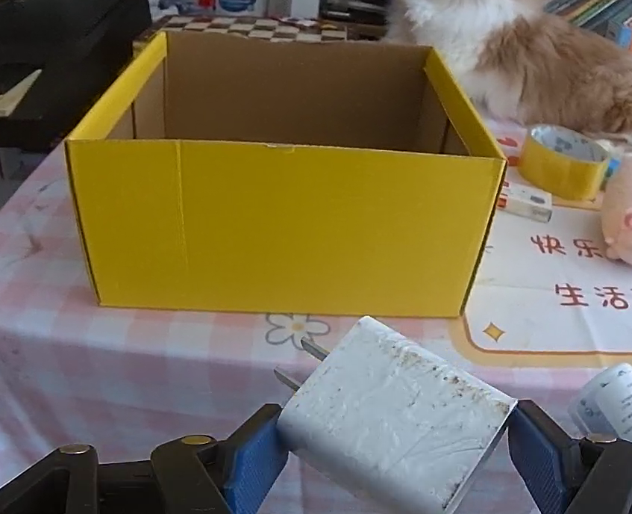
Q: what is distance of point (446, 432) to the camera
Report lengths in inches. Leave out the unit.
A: 4.8
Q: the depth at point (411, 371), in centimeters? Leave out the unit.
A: 13.3
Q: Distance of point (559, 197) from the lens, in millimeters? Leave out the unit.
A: 486
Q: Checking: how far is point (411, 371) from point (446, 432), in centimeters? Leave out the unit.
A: 1.8
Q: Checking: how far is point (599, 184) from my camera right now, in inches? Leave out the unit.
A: 19.2
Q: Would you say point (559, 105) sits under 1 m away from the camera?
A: Yes
